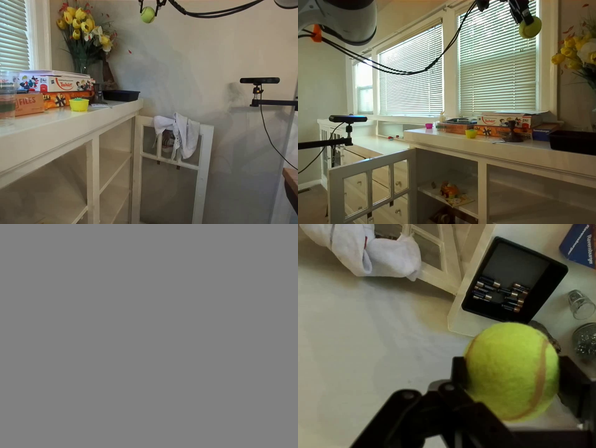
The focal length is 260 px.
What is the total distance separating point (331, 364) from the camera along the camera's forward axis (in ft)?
1.582

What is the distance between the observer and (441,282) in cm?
69.2

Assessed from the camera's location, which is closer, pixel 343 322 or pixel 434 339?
pixel 343 322

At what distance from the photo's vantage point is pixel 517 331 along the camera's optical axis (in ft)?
0.499

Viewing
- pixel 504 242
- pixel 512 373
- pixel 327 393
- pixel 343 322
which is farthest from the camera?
pixel 343 322

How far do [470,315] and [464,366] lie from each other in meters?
0.495

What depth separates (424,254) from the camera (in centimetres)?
76.9

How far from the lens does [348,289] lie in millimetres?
641

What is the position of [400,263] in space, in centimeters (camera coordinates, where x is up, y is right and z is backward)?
(17.6, -11.3, -64.0)

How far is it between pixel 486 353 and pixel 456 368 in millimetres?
20

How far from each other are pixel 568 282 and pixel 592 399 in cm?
54.9

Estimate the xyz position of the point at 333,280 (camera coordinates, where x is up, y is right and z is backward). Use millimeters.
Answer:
(133, -272, -641)

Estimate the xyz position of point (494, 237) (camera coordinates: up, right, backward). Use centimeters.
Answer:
(19.1, 9.2, -49.8)

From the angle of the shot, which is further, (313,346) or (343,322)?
(343,322)

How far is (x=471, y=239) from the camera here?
862mm

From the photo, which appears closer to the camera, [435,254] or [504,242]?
[504,242]

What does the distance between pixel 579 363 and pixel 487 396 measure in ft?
2.138

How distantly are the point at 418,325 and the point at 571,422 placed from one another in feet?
1.372

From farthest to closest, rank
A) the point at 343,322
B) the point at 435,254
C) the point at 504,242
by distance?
the point at 435,254
the point at 343,322
the point at 504,242

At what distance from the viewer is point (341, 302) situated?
60.1 centimetres

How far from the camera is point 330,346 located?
508mm

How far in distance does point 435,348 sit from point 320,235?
0.343 metres

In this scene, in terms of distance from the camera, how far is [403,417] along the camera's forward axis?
10.2 centimetres
